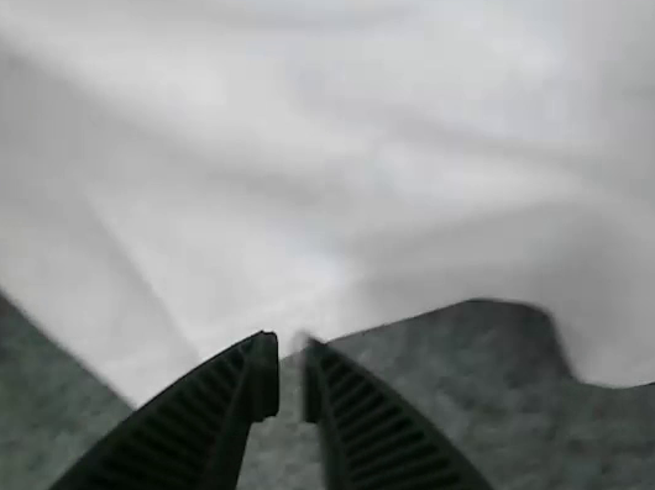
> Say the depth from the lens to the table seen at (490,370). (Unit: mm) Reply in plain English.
The range from the camera to the table seen at (490,370) is 176 mm.
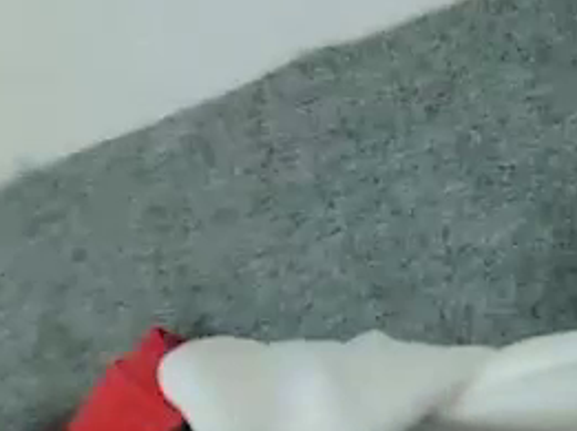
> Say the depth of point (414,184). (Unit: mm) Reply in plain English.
The range from the camera to point (414,184) is 400 mm.
